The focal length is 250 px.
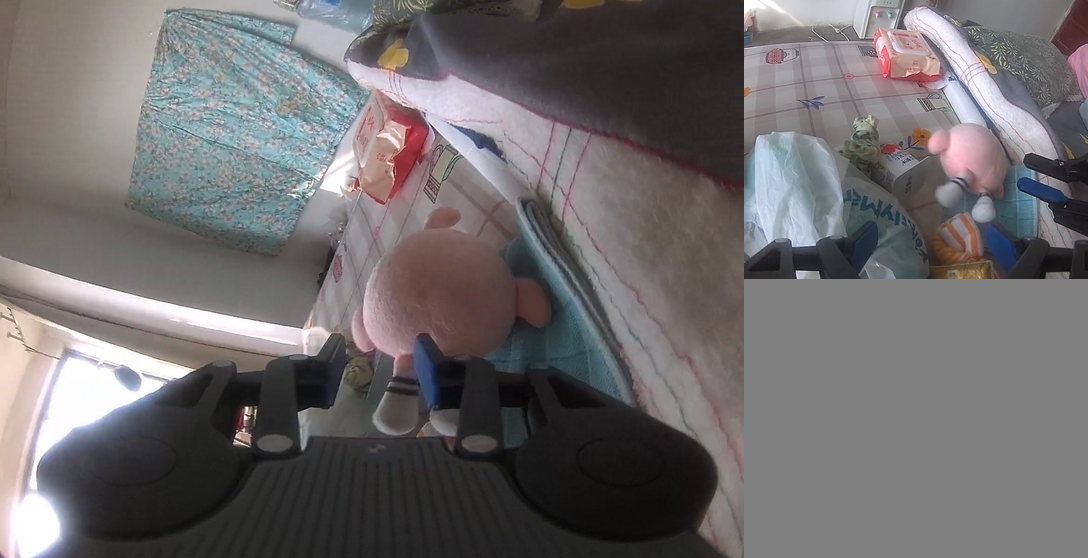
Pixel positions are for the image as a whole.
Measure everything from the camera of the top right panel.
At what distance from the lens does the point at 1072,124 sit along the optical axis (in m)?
0.537

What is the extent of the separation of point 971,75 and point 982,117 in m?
0.087

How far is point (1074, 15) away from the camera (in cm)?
210.9

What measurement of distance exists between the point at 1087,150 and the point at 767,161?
23.50 inches

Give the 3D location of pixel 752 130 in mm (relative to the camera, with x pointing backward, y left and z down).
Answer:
(-319, 251, -21)

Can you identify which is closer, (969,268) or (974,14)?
(969,268)

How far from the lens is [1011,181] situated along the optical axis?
0.342 meters

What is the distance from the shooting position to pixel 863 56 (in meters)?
0.533

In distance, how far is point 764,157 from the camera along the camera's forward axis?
184 mm

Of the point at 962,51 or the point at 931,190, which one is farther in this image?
the point at 962,51

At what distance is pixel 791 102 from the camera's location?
37.9 cm

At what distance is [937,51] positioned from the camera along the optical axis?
0.555 meters

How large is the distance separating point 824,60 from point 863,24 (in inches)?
49.61

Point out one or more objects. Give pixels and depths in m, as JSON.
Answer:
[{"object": "pink plush toy", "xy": [973, 159], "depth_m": 0.274}, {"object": "gold packet", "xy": [963, 276], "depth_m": 0.211}, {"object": "white bottle", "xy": [900, 174], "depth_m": 0.264}, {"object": "orange-striped soft toy", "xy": [960, 235], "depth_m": 0.247}, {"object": "folded teal towel", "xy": [1021, 207], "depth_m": 0.321}, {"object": "white blanket", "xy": [983, 82], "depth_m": 0.439}]

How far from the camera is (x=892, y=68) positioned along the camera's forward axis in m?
0.453

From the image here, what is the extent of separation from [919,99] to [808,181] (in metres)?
0.320

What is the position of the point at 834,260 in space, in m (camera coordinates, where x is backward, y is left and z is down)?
(-0.077, 0.030, 0.042)

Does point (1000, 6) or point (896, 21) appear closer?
point (896, 21)
